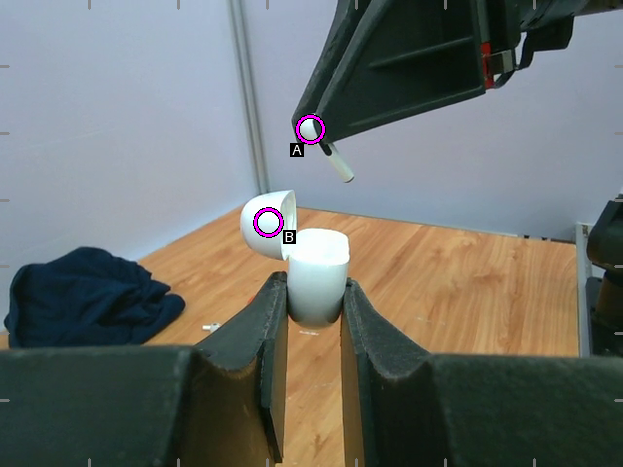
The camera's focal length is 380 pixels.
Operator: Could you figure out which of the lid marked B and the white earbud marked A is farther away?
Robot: The white earbud, it's more distant.
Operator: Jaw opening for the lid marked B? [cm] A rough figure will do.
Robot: The lid marked B: about 2 centimeters.
